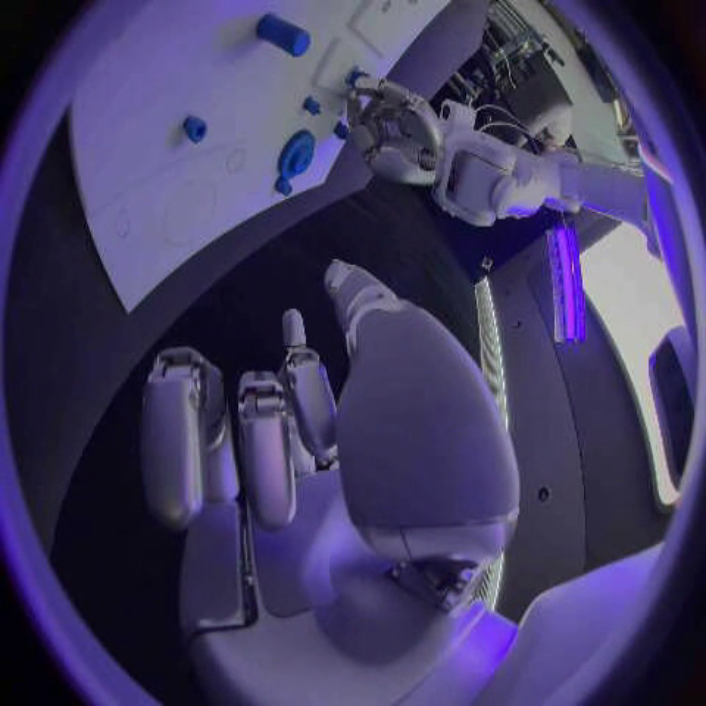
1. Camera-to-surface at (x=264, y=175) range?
206 mm.
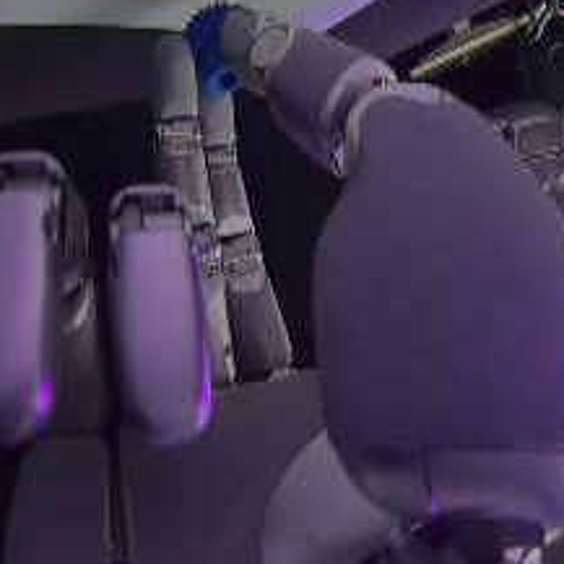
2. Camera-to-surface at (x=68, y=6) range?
92 mm.
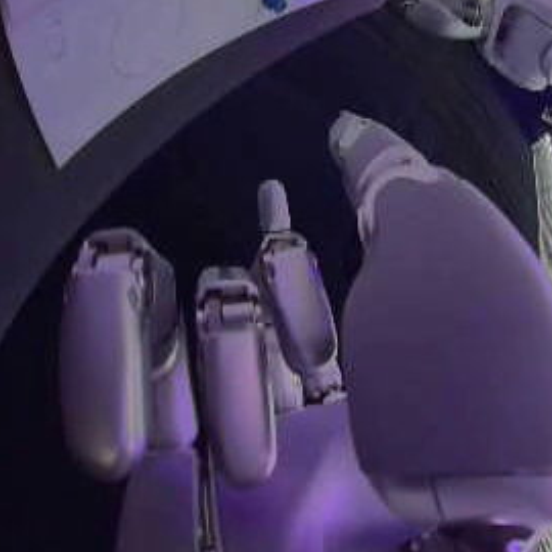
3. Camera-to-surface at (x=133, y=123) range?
255 mm.
